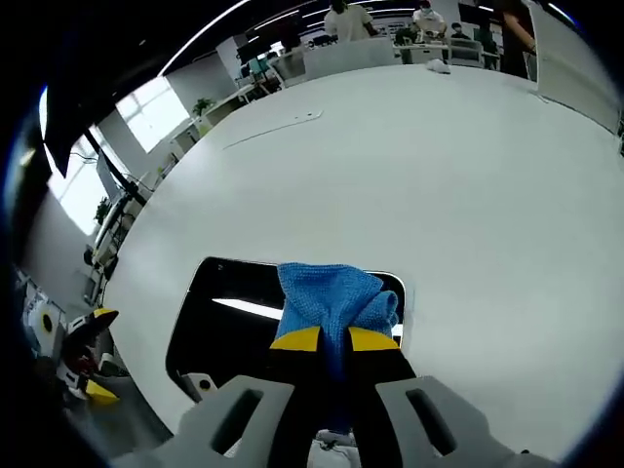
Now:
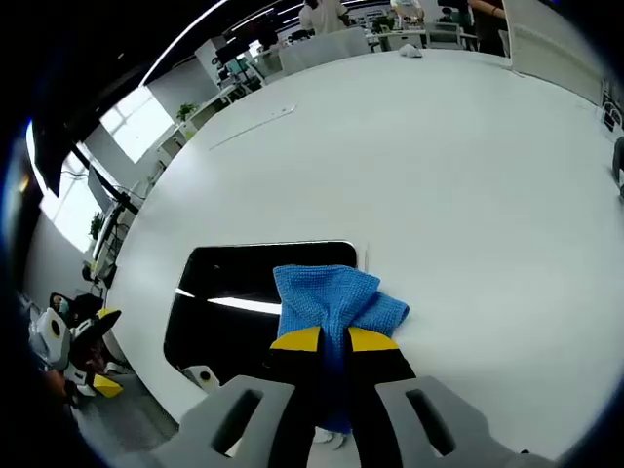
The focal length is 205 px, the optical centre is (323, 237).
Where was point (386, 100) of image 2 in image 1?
[413, 117]
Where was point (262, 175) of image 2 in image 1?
[281, 182]
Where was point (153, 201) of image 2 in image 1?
[162, 195]
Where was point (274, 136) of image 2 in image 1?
[295, 142]
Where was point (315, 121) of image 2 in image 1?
[339, 130]
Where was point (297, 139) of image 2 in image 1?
[320, 148]
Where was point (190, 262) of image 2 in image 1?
[197, 267]
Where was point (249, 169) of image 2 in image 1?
[266, 174]
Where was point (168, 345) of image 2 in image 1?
[171, 351]
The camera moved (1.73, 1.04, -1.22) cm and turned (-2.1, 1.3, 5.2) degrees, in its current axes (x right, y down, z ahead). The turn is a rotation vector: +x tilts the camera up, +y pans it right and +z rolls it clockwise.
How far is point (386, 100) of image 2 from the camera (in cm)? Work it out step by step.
Same point in image 1: (413, 117)
Lens distortion: too large to triangulate
Depth ≈ 28.7 cm
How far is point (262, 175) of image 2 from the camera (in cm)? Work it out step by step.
Same point in image 1: (281, 182)
Lens distortion: small
Corrected for the turn = (281, 182) rotated by (2.1, -1.3, -5.2) degrees = (270, 178)
Shift in x = 270 - 262 = 8 px, too small to triangulate
Depth ≈ 27.6 cm
